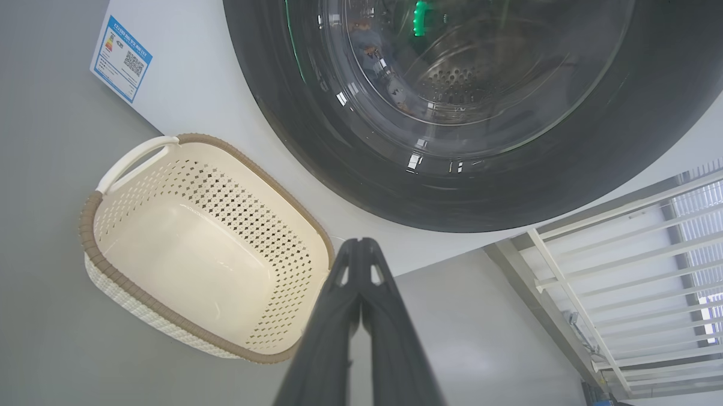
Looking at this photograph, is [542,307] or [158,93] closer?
[158,93]

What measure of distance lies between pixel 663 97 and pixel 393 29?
26.7 centimetres

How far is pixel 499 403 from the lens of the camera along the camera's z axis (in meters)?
0.886

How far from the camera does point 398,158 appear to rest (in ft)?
1.176

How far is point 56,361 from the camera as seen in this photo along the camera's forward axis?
0.276 metres

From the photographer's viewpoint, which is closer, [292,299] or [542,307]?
[292,299]

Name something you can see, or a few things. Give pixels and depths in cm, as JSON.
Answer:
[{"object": "basket", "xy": [188, 248], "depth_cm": 42.7}]

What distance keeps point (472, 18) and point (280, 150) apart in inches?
11.36

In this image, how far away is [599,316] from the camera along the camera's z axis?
1.346 metres

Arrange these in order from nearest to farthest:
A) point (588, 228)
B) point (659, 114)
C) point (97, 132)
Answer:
point (659, 114) < point (97, 132) < point (588, 228)

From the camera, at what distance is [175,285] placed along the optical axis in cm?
38.8

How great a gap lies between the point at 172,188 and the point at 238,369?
0.272m

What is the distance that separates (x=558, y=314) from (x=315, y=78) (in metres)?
1.671

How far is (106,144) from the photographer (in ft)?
1.283

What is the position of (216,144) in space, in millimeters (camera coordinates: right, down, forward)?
(-201, -82, 410)

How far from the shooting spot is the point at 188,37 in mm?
338

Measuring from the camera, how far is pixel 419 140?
360 millimetres

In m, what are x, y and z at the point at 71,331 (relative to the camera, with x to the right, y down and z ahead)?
(-0.295, 0.132, 0.294)
